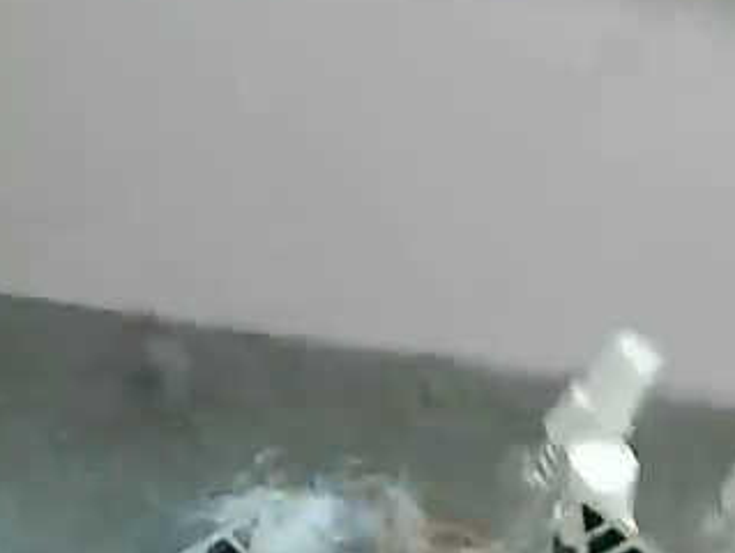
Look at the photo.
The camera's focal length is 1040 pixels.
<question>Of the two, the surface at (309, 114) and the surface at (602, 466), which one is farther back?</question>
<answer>the surface at (309, 114)</answer>
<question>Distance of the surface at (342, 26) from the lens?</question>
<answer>48.8 cm</answer>
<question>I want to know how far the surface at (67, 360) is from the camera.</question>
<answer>46.1 cm</answer>
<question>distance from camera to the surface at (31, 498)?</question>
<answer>39.1 cm</answer>
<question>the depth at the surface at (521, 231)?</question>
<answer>55.4 cm</answer>
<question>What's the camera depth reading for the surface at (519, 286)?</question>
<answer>57.0 cm</answer>
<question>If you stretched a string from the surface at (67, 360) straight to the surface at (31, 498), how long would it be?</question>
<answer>8.5 cm</answer>
